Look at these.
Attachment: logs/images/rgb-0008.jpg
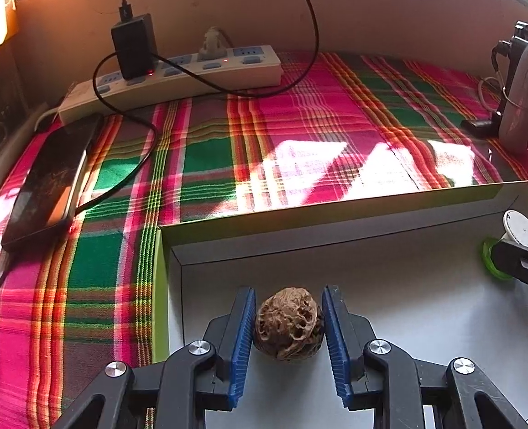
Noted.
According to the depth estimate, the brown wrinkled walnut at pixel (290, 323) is 3.8 inches from the camera.
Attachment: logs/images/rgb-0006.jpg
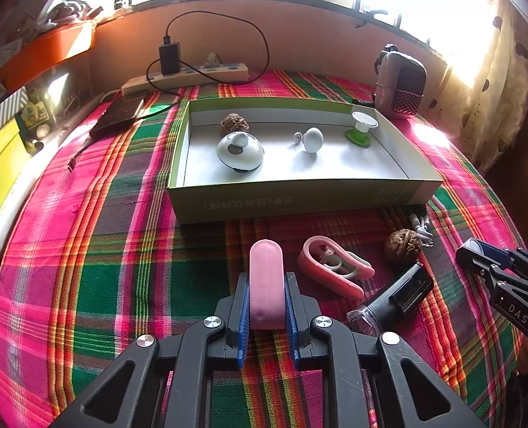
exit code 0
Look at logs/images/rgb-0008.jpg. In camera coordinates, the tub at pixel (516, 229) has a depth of 4.4 inches.
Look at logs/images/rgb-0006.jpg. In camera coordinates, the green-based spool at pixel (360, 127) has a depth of 9.0 inches.
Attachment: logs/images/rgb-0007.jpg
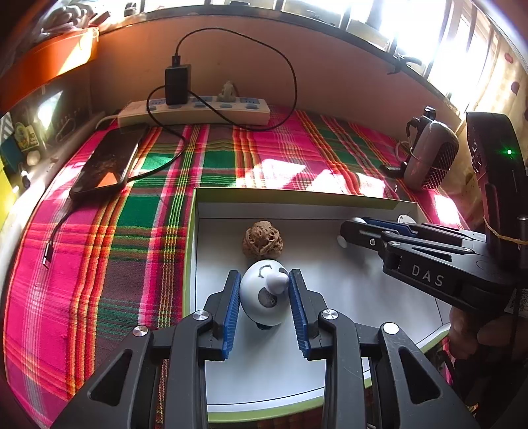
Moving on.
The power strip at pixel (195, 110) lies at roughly 10.3 inches from the camera.
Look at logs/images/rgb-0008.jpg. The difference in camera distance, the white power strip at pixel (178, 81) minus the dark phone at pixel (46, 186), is 3.0 inches.
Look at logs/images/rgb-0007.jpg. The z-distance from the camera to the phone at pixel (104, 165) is 6.8 inches.
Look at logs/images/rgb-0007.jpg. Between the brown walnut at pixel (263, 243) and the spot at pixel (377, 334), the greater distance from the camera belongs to the brown walnut at pixel (263, 243).
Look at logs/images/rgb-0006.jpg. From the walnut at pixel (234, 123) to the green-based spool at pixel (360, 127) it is 5.7 inches.
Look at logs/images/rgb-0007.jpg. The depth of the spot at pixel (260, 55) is 11.8 inches.
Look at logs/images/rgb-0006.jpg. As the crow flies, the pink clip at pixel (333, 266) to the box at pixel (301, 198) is 2.0 inches.
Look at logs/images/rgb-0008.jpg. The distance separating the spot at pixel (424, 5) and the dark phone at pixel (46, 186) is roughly 20.7 inches.
